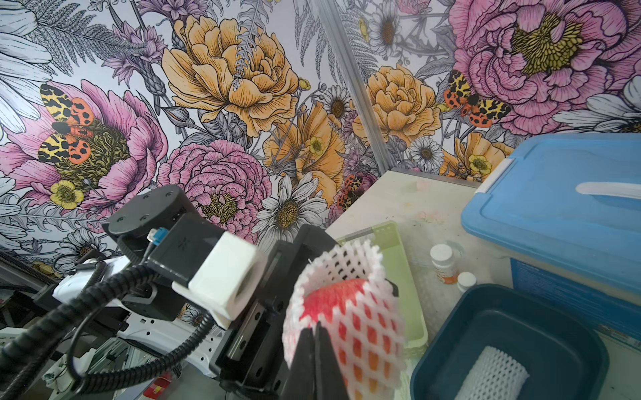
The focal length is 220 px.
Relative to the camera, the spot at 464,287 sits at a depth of 42.0 centimeters.
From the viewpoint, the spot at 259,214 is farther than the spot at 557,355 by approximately 41.5 centimeters.
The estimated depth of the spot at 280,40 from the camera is 64.8 centimeters.
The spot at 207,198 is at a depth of 66.9 centimeters.
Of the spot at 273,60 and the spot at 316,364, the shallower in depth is the spot at 316,364.
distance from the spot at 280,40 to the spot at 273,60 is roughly 5.5 centimeters
